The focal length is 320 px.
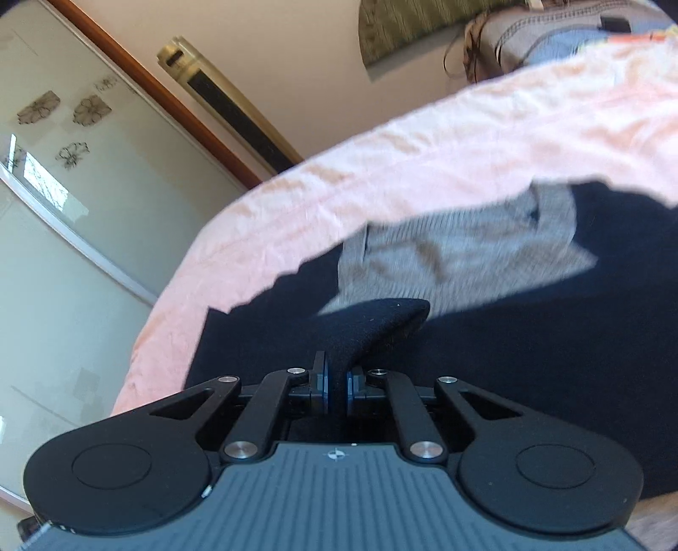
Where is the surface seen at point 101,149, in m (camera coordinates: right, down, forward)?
(-0.841, -0.481, 0.823)

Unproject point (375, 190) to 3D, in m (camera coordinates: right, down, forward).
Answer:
(0.044, -0.101, 0.332)

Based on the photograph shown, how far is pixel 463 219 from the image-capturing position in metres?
0.23

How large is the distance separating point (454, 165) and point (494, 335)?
19.0cm

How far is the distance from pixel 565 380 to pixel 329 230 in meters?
0.28

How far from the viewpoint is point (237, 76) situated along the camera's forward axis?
980 millimetres

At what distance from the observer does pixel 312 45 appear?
2.875 feet

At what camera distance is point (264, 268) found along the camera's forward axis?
0.39 meters

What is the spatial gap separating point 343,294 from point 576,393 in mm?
194

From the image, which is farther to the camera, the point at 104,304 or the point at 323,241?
the point at 104,304

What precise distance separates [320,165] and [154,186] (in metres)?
0.87

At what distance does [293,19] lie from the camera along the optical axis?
799 millimetres

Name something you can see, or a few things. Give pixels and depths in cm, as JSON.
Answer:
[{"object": "navy sleeve", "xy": [373, 322], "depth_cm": 15.4}]

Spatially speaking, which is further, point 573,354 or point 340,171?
point 340,171

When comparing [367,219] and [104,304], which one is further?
[104,304]

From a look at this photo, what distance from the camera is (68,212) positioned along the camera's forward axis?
692 mm

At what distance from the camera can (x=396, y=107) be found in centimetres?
103.3

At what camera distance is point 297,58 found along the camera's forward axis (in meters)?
0.92
